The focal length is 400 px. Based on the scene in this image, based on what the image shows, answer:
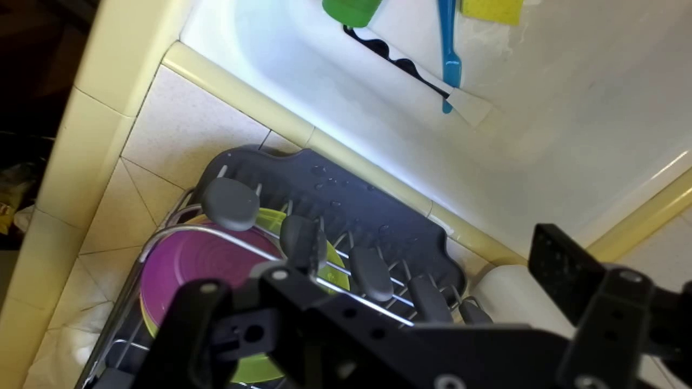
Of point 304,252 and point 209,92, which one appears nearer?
point 304,252

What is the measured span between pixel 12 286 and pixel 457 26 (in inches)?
24.11

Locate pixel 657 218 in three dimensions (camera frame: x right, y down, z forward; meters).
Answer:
(0.328, 0.023, 0.423)

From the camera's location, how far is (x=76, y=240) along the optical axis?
437 millimetres

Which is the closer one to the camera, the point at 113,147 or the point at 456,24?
the point at 113,147

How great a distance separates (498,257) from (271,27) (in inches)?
14.04

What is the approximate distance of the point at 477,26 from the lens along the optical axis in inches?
18.64

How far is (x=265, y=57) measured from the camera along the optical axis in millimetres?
386

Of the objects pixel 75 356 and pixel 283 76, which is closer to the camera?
pixel 283 76

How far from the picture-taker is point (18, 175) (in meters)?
1.106

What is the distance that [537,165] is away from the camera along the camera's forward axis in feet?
1.701

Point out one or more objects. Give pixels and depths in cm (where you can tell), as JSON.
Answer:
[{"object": "grey prong", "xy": [229, 205], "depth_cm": 27.1}, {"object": "yellow sponge", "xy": [492, 9]}, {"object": "green cup", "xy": [351, 11]}, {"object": "yellow-green dish", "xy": [256, 368], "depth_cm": 39.9}]

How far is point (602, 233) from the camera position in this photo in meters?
0.452

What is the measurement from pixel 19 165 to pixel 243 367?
1.095 metres

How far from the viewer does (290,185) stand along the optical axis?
14.68 inches

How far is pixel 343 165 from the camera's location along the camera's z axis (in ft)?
1.281

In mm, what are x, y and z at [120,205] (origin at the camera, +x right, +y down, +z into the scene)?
(-241, 10, 418)

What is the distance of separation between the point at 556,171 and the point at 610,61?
0.477 ft
